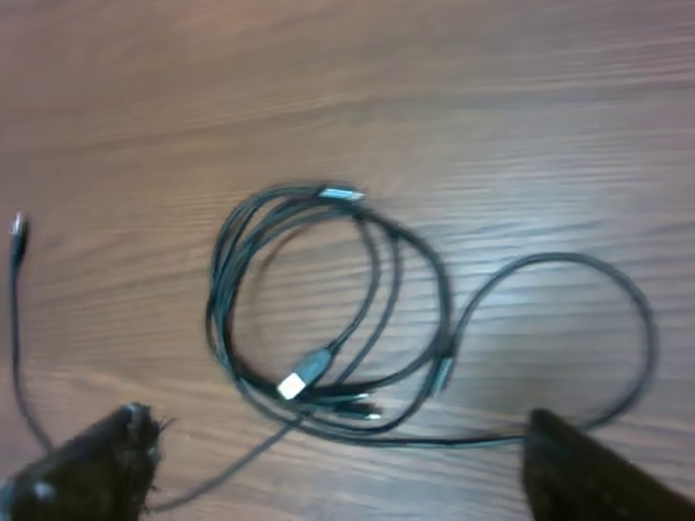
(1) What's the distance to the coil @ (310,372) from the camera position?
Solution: The coil @ (310,372) is at a depth of 0.335 m.
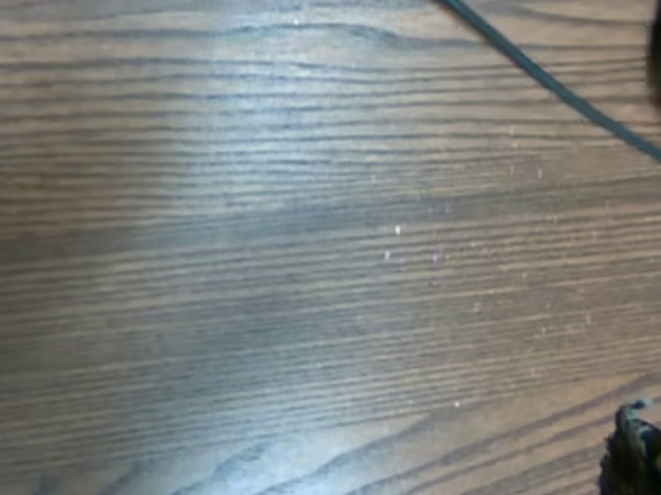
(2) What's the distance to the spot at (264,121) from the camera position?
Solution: The spot at (264,121) is at a depth of 0.231 m.
